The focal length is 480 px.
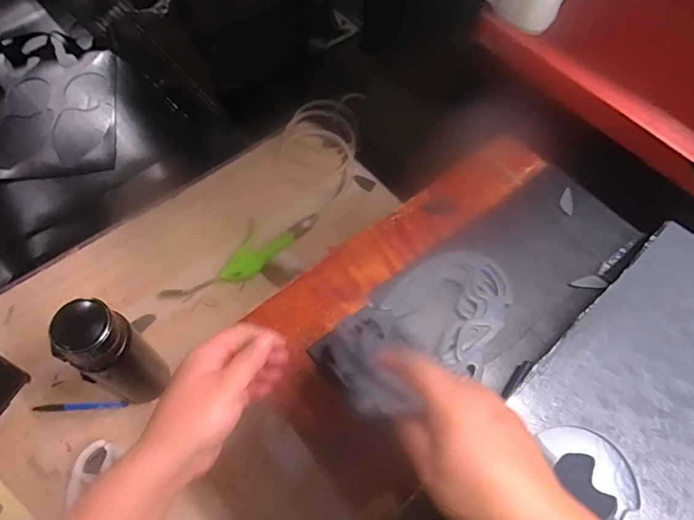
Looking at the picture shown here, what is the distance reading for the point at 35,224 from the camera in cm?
89.8

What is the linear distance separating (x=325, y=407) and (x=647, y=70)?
0.47 m

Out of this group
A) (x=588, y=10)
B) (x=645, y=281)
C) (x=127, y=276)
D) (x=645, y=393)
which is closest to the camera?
(x=645, y=393)

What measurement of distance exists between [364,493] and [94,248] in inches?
24.26

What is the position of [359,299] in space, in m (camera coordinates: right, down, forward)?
(0.011, 0.039, 0.473)

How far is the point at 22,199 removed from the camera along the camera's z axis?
2.972 feet

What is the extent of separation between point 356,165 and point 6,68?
920mm

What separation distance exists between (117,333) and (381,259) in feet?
0.95

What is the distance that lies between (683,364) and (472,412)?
0.24 metres

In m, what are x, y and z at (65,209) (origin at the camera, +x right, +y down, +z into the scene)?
(-0.574, -0.104, 0.933)

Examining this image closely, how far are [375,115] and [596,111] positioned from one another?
43.5cm

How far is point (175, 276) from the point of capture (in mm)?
764

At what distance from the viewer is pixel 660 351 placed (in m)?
0.42

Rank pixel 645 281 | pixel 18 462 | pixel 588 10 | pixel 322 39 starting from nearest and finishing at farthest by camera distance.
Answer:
1. pixel 645 281
2. pixel 588 10
3. pixel 18 462
4. pixel 322 39

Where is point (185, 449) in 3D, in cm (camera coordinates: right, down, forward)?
(-10.7, 12.5, 30.9)

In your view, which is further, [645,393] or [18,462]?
[18,462]

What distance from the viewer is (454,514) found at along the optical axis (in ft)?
0.88

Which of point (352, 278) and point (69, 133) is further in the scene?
point (69, 133)

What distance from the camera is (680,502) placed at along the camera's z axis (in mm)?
362

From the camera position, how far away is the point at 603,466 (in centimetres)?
37.2

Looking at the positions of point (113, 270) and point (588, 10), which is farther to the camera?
point (113, 270)

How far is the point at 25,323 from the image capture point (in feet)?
2.29

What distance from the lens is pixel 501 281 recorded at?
470mm
